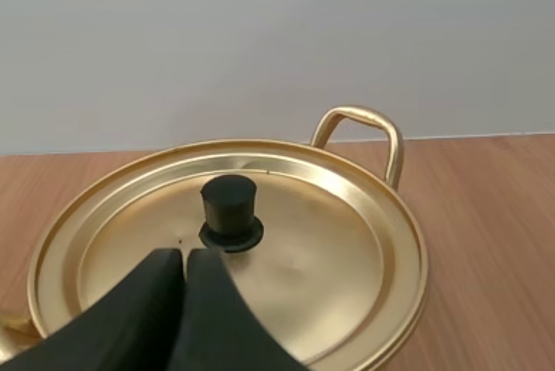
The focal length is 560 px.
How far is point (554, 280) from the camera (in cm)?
30.3
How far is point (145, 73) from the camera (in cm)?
41.8
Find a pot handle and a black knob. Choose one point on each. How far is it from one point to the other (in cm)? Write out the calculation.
Pot handle: pixel (368, 117), depth ≈ 28.4 cm
Black knob: pixel (232, 228), depth ≈ 22.3 cm
Difference in the image plane ≈ 8.2 cm
Depth difference = 28.4 - 22.3 = 6.1 cm
Total distance = sqrt(difference in the image plane^2 + depth difference^2) = sqrt(8.2^2 + 6.1^2) = 10.2 cm
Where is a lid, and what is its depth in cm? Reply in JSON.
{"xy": [320, 239], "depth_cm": 24.2}
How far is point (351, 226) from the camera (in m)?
0.251
